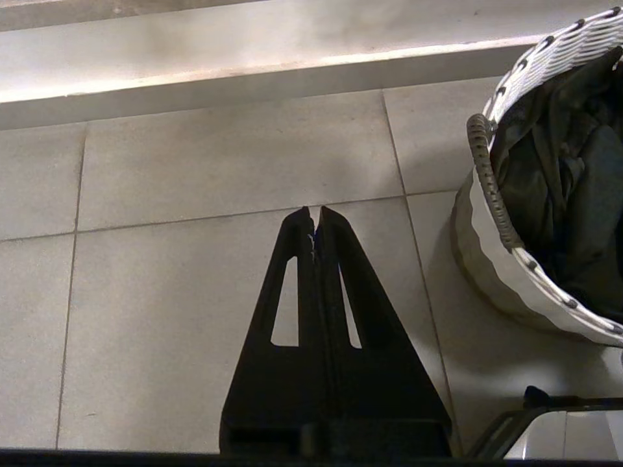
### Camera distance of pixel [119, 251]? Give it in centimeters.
~70.4cm

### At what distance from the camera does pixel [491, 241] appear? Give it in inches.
~17.5in

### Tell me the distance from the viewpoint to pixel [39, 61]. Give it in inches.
~25.9in

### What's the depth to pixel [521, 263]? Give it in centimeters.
~39.1cm

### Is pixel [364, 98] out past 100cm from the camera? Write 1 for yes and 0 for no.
0

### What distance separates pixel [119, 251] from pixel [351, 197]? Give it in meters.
~0.409m

